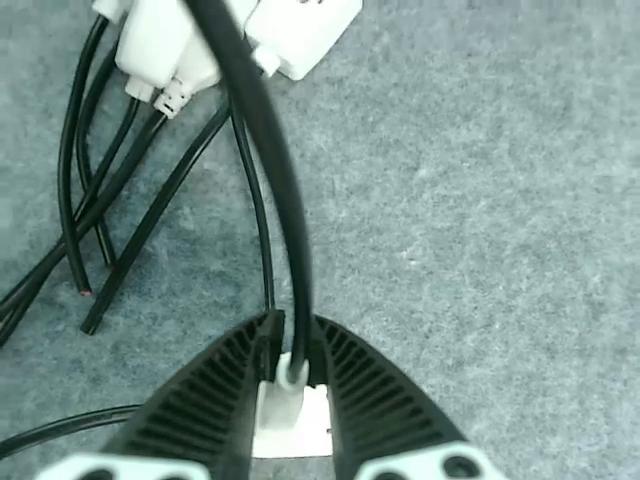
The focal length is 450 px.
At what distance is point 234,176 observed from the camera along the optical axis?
0.188 m

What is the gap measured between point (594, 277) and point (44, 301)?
0.219m

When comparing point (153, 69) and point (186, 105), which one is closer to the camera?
point (153, 69)

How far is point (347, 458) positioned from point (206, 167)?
13.9cm

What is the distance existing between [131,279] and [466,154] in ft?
0.480

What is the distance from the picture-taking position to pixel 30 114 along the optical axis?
0.193 m

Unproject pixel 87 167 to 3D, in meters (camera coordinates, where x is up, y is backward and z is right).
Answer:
(0.030, -0.188, -0.101)

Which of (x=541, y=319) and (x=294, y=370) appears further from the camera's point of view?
(x=541, y=319)

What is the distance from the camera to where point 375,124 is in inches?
7.53

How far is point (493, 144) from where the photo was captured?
0.622 feet

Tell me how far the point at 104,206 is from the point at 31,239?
0.035 m

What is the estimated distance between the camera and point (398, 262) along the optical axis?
182mm

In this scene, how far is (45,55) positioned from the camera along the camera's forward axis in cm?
19.7

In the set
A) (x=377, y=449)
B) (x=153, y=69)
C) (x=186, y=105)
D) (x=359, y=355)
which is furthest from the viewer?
(x=186, y=105)

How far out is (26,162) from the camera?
0.190 meters

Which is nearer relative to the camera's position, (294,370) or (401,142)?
(294,370)

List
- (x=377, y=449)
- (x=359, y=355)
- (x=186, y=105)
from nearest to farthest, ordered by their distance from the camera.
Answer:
(x=377, y=449), (x=359, y=355), (x=186, y=105)

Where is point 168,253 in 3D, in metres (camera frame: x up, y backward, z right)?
(-0.005, -0.183, -0.066)

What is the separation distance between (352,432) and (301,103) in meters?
0.144

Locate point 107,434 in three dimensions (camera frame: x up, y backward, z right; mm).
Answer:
(-74, -173, -86)

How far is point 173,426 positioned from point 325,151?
130mm

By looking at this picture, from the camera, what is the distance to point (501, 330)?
0.579 ft

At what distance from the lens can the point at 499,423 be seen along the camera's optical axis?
0.564 ft
